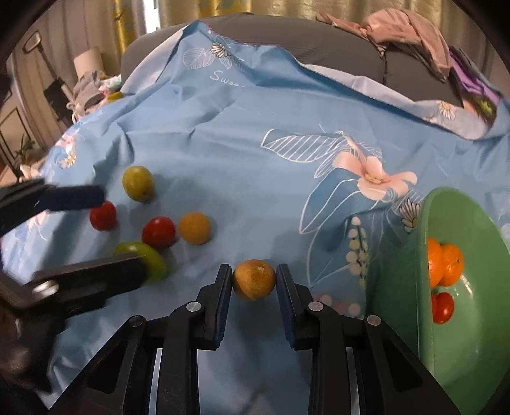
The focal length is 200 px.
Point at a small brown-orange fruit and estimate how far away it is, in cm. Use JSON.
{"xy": [253, 280], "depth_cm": 11.0}
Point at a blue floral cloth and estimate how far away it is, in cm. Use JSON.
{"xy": [255, 144], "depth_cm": 20.0}
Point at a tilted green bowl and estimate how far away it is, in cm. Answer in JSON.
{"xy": [394, 281], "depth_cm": 9.1}
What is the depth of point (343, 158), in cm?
17.3
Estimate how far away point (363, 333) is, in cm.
6.0
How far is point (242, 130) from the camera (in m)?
0.20
